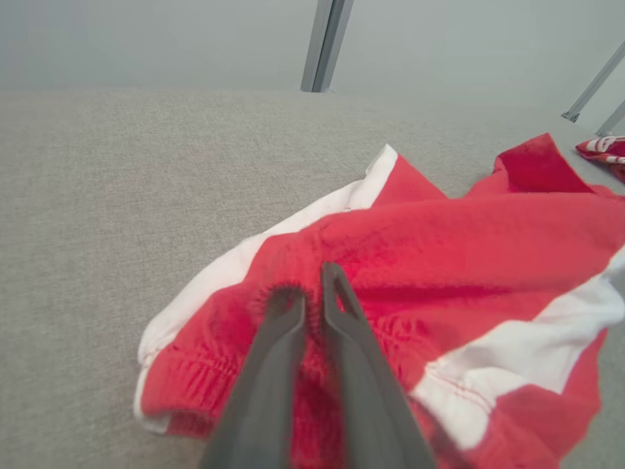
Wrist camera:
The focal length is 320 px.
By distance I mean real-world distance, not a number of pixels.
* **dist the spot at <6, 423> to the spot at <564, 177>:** 32.2 cm
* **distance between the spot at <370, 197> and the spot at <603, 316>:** 12.1 cm
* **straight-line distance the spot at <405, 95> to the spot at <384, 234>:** 75.0 cm
